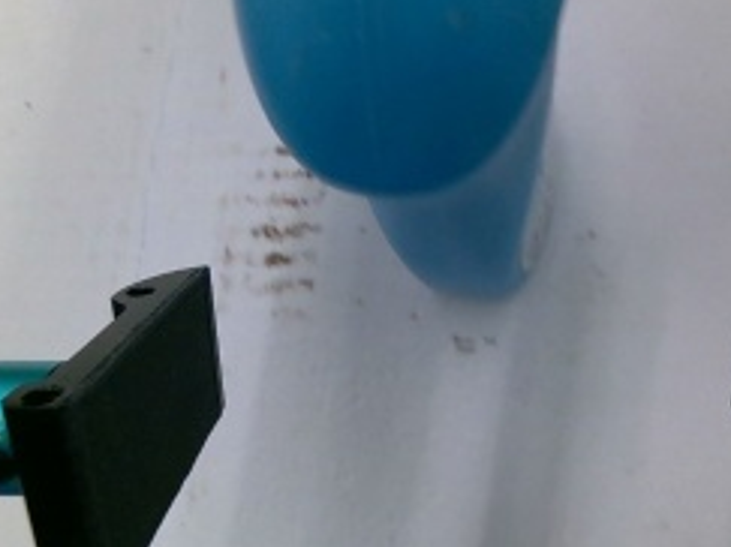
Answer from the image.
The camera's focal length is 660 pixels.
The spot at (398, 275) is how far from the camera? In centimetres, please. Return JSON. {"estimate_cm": 24.7}
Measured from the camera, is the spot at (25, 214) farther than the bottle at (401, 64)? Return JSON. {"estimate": true}
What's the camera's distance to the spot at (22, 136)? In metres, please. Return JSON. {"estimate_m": 0.302}
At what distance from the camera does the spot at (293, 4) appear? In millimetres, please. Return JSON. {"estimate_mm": 89}
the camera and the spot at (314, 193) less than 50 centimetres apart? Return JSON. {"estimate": true}
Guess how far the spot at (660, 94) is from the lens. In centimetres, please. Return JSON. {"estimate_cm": 23.3}
